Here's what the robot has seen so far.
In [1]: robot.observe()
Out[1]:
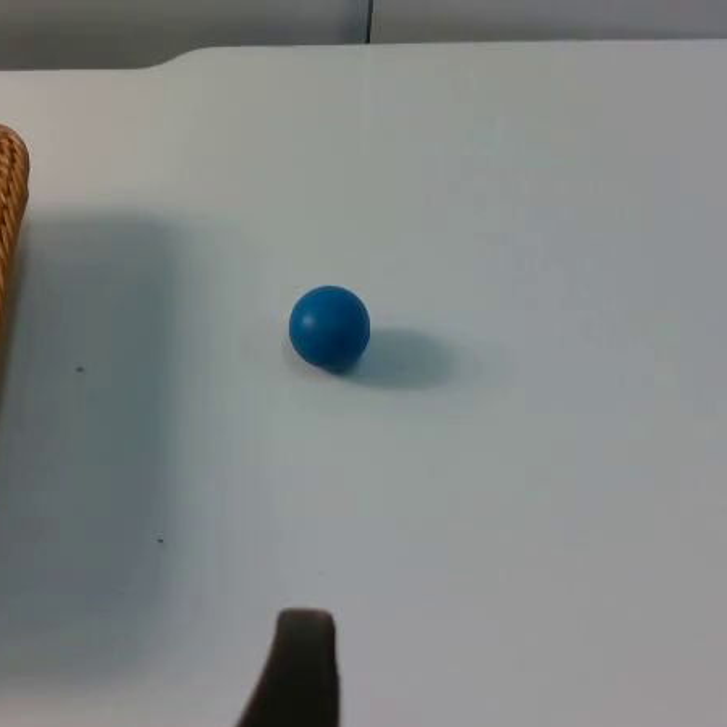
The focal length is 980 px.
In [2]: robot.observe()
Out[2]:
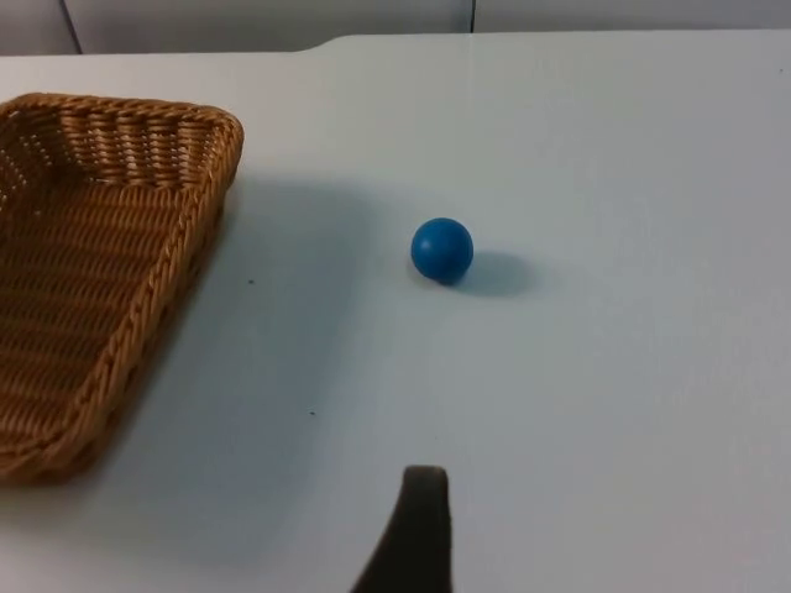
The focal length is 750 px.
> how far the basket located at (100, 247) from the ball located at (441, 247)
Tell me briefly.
I get 0.242 m.
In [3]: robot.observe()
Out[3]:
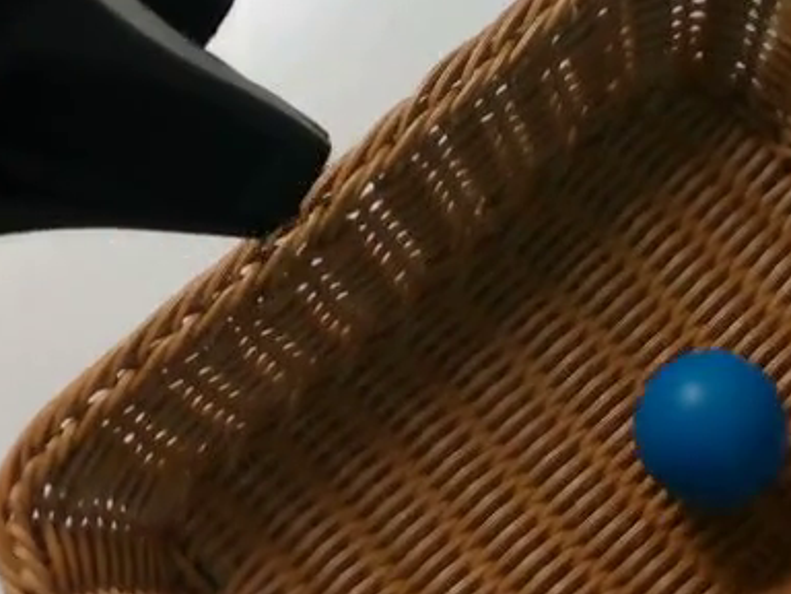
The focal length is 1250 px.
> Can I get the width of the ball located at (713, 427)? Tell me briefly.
Somewhere near 0.043 m.
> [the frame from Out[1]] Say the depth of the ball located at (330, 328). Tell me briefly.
Roughly 0.497 m.
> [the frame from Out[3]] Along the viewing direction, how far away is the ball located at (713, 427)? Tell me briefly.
Maybe 0.354 m.
